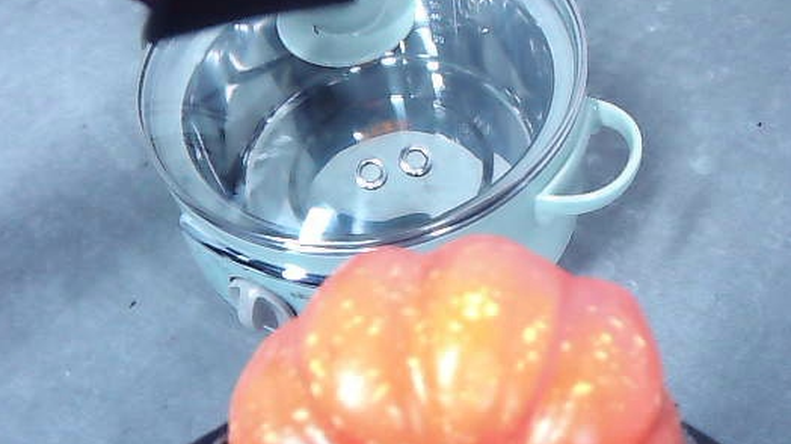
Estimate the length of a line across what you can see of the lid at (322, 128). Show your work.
Physical span ≈ 23.2 cm
Edge pixels: (177, 195), (576, 12)
Apparent span = √((576 − 177)² + (195 − 12)²) = 439 px
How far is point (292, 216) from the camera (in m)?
0.47
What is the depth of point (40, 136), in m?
0.55
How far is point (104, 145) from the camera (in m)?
0.54
